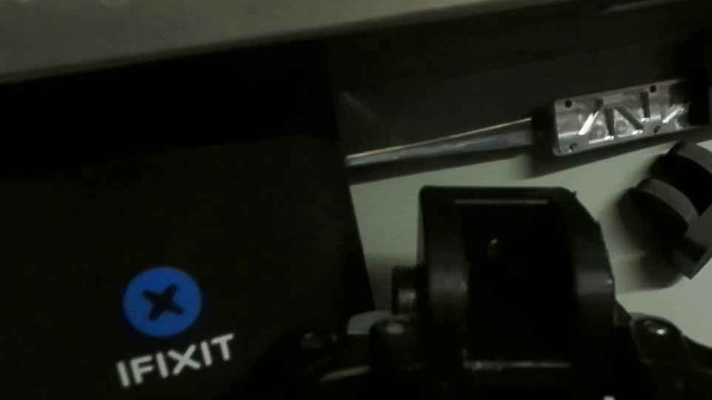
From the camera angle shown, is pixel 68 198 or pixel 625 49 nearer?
pixel 68 198

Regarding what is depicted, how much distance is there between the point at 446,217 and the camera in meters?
0.14

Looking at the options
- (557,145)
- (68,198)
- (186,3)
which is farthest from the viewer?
(557,145)

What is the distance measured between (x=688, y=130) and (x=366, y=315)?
14.5cm

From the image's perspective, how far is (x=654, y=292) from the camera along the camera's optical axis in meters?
0.22

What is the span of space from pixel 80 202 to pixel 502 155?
14.3cm

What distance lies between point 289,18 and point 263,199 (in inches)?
2.78

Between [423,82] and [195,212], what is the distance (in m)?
0.09

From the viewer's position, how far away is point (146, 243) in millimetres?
164

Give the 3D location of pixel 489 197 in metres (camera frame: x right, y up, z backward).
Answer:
(0.037, 0.001, -0.148)

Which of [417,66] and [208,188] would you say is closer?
[208,188]

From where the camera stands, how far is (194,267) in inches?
6.57

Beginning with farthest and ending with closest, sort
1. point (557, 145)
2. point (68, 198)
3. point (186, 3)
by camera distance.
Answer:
point (557, 145), point (68, 198), point (186, 3)

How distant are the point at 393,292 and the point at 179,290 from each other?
6.6 centimetres

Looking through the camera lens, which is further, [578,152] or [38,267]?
[578,152]

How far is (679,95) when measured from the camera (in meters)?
0.20

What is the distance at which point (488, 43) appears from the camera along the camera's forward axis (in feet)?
0.66

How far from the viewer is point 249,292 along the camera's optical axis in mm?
171

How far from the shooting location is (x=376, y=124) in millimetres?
200

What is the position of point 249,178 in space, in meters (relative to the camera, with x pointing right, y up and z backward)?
(-0.032, 0.006, -0.169)

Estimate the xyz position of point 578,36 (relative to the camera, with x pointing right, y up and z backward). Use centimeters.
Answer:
(8.3, 6.1, -20.2)

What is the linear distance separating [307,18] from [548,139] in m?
0.12

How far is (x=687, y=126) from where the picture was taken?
0.667 feet
